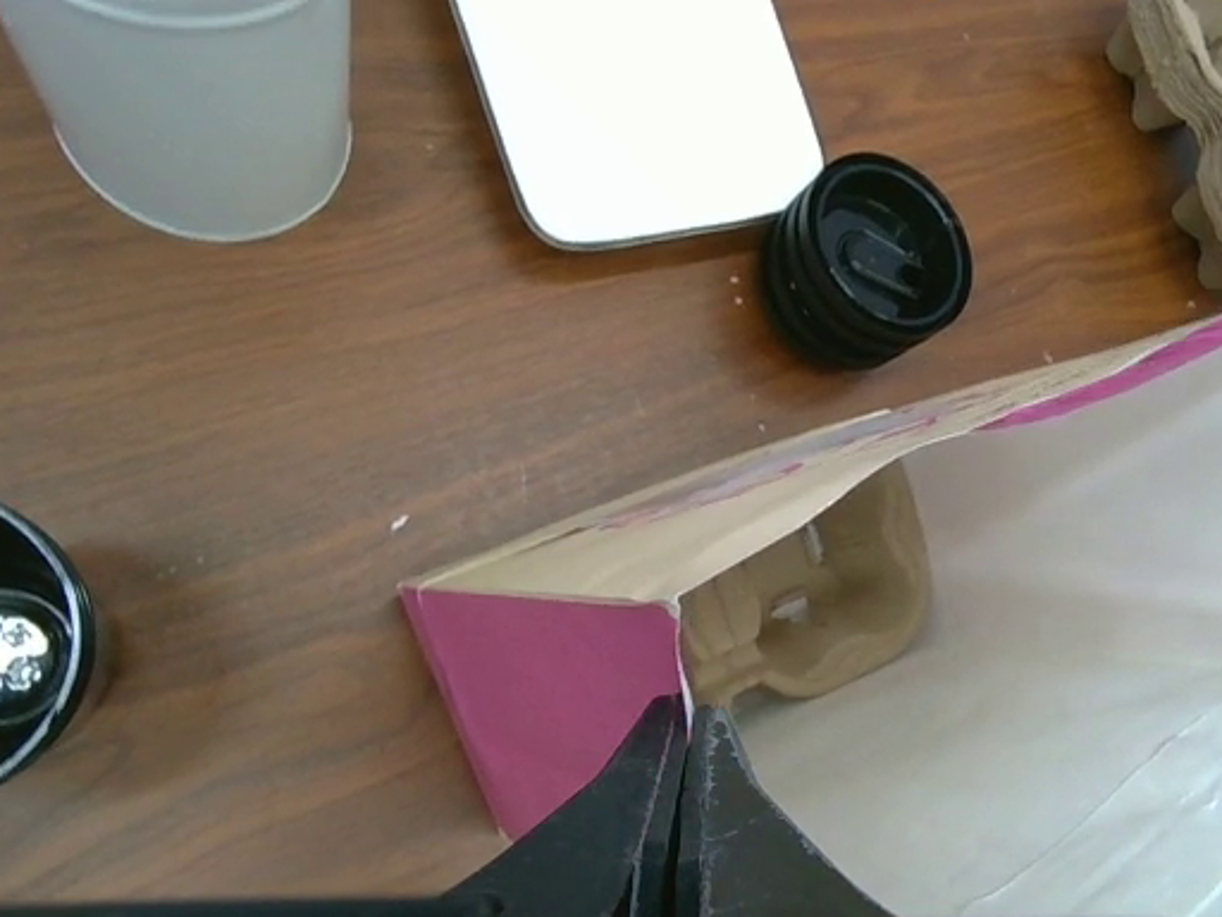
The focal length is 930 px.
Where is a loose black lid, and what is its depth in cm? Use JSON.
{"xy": [865, 256], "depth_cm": 43.5}
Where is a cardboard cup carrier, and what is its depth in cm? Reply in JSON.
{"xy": [819, 610], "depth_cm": 41.4}
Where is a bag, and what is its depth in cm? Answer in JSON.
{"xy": [1089, 629], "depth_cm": 35.6}
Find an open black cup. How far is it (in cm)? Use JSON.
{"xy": [1, 655], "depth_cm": 31.2}
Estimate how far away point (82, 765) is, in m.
0.330
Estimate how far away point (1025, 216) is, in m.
0.540
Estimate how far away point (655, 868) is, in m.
0.084
